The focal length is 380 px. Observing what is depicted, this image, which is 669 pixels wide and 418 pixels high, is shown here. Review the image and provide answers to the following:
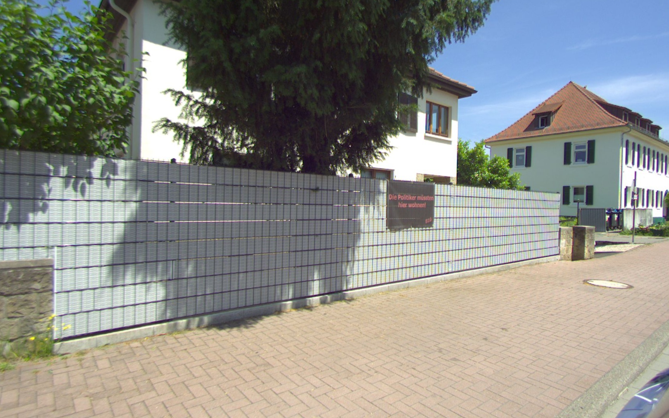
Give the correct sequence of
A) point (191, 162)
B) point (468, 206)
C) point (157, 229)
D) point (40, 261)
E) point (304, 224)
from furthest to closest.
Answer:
1. point (468, 206)
2. point (304, 224)
3. point (191, 162)
4. point (157, 229)
5. point (40, 261)

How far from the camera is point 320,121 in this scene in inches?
224

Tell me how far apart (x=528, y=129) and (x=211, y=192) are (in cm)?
3727

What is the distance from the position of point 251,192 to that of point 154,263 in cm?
132

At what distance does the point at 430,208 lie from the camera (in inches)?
265

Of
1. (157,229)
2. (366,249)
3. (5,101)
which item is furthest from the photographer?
(366,249)

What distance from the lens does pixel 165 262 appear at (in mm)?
4041

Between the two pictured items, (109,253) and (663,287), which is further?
(663,287)

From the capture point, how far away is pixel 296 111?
4.86 m

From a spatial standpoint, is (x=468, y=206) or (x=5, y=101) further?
(x=468, y=206)

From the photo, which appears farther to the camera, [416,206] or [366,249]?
[416,206]

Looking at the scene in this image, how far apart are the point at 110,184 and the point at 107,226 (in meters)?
0.39

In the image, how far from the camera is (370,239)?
5.93 meters

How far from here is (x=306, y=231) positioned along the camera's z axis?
16.9 feet

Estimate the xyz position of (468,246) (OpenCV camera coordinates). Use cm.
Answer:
(264, 71, 760)

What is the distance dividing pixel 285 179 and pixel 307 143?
0.53 m

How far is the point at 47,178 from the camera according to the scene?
3.44 m

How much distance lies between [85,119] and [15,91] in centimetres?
56

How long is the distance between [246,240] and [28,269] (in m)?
2.06

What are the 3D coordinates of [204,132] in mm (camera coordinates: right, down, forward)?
(-1483, -832, 4379)

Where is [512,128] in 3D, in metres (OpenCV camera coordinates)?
(17.29, -7.51, 37.24)

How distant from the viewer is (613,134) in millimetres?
30039

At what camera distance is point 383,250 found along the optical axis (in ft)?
20.1
